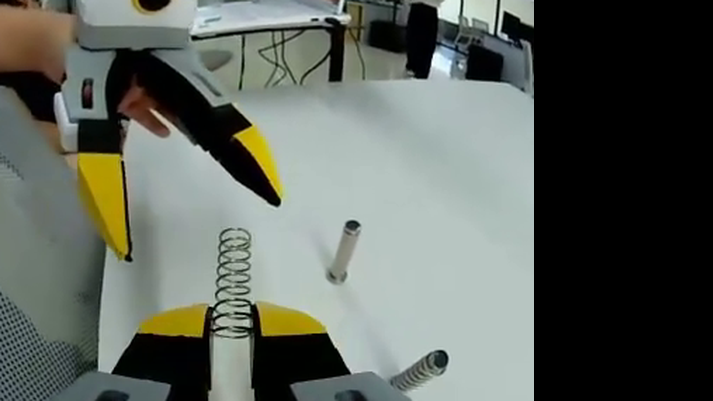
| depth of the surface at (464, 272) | 0.228 m. |
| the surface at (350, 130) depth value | 0.424 m. |
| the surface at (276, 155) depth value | 0.367 m. |
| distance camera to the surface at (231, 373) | 0.171 m. |
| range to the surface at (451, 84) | 0.661 m. |
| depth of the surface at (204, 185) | 0.321 m. |
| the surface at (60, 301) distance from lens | 0.177 m. |
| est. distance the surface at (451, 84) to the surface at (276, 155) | 0.639 m. |
